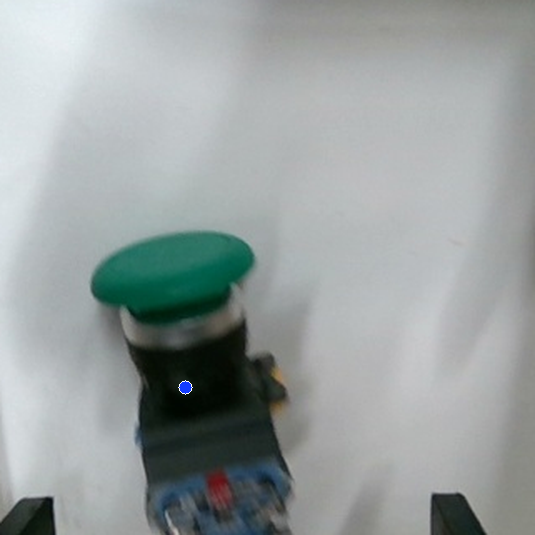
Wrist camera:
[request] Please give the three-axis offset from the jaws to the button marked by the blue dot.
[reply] 13 mm left / 33 mm up / 5 mm back.
